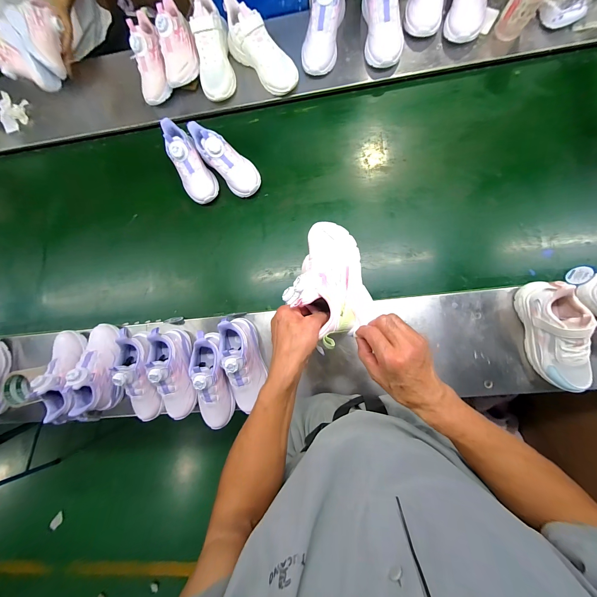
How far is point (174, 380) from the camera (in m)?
0.57
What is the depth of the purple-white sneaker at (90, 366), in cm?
64.3
